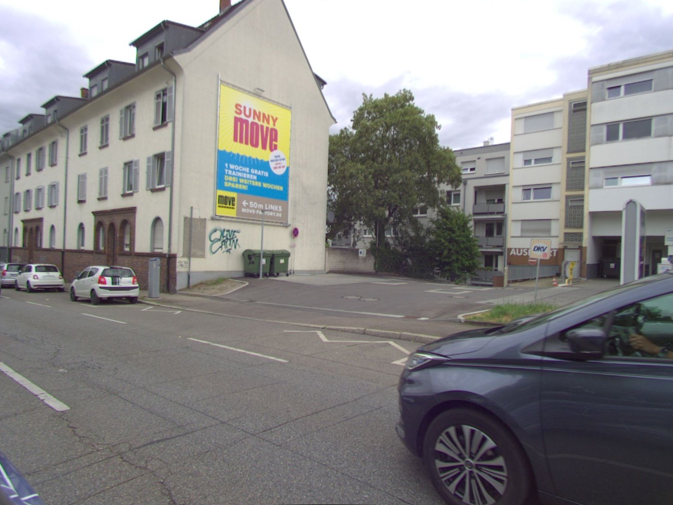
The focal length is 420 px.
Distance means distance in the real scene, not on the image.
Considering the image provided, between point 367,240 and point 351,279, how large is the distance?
17747 mm

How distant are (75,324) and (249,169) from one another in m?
13.2

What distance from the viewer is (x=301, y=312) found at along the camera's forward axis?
13446mm

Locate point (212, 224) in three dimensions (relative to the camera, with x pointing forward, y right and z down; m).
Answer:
(20.68, -6.17, -1.33)

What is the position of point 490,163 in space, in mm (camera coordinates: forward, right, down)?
(36802, 13358, -7572)

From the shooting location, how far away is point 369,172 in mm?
27598

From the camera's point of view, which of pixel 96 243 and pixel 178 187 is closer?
pixel 178 187

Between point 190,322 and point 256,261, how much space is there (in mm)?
10024

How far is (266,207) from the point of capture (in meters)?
23.1

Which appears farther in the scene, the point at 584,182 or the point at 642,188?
the point at 584,182

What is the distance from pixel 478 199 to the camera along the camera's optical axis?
37.1 m

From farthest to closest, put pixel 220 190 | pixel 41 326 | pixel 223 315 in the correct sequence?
pixel 220 190 → pixel 223 315 → pixel 41 326

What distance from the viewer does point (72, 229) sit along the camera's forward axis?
2848 cm

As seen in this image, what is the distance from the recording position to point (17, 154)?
3755 cm

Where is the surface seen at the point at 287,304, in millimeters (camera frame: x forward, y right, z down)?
(15508, -1825, 1876)

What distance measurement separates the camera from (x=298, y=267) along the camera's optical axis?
82.9 feet

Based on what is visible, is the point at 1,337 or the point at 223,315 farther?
the point at 223,315

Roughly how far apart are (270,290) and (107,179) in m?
13.7

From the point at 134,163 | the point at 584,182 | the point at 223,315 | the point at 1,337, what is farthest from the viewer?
the point at 584,182

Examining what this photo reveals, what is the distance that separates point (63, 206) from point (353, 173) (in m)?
21.2

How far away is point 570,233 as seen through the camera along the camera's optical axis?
1200 inches

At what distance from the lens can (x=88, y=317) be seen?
1228 centimetres

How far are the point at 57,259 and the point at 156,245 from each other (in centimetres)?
1453
